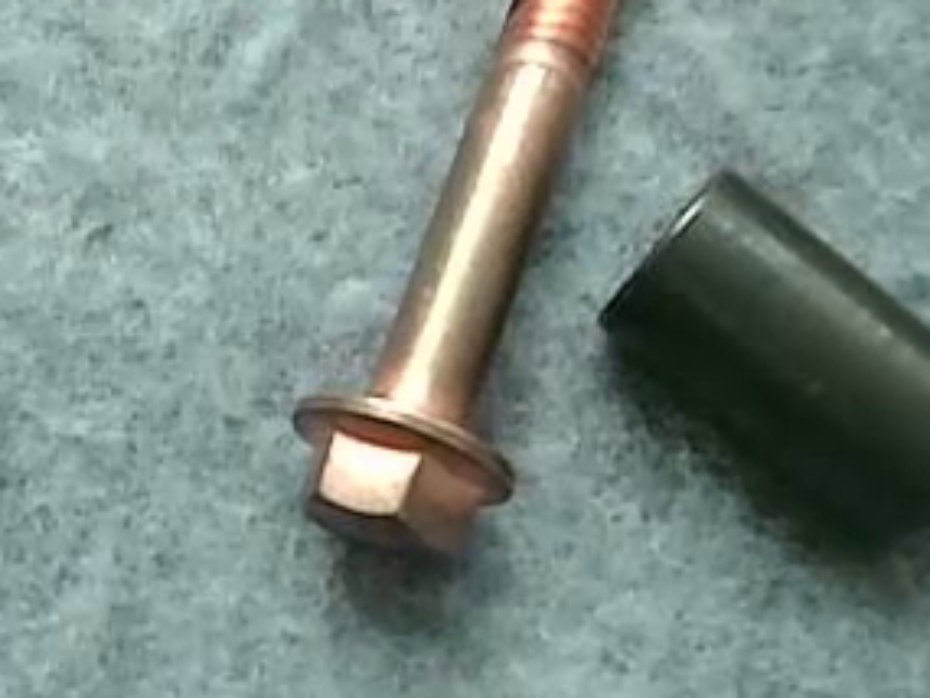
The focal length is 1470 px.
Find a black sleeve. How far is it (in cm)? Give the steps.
Position in the image: (817, 360)
Endpoints: (747, 454), (879, 288)
Size in the image = sqrt((879 - 747)**2 + (454 - 288)**2) = 212 px
Actual size ~ 1.8 cm
Distance = focal length * actual size / size in the image = 1470 * 1.8 / 212 = 12.5 cm
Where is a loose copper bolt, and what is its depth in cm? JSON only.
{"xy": [484, 233], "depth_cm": 13.4}
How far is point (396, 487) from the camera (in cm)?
12.5
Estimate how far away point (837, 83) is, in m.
0.14
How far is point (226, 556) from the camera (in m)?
0.14
